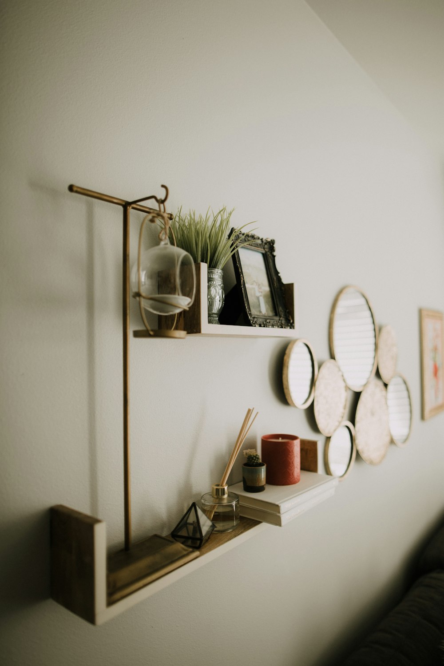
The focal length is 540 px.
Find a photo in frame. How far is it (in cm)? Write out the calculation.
Location: (260, 283)
Edges: (246, 234), (272, 327)
Size in pixels = √((272 - 246)² + (327 - 234)²) = 97 px
Actual size ≈ 16.9 cm
Distance = focal length × actual size / size in pixels = 540 × 16.9 / 97 = 94.1 cm
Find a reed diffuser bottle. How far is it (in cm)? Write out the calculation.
Location: (219, 491)
Edges: (215, 531), (249, 409)
Size in pixels = √((249 - 215)² + (531 - 409)²) = 127 px
Actual size ≈ 19.3 cm
Distance = focal length × actual size / size in pixels = 540 × 19.3 / 127 = 82.1 cm
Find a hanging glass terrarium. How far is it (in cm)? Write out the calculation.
Location: (162, 278)
Edges: (158, 212), (168, 336)
Size in pixels = √((168 - 158)² + (336 - 212)²) = 124 px
Actual size ≈ 15.6 cm
Distance = focal length × actual size / size in pixels = 540 × 15.6 / 124 = 67.9 cm
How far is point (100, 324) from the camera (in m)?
0.73
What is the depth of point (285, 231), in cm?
111.4
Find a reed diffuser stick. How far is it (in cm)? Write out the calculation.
Location: (238, 444)
Edges: (221, 485), (253, 407)
Size in pixels = √((253 - 221)² + (485 - 407)²) = 84 px
Actual size ≈ 13.6 cm
Distance = focal length × actual size / size in pixels = 540 × 13.6 / 84 = 87.4 cm
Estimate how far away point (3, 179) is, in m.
0.64
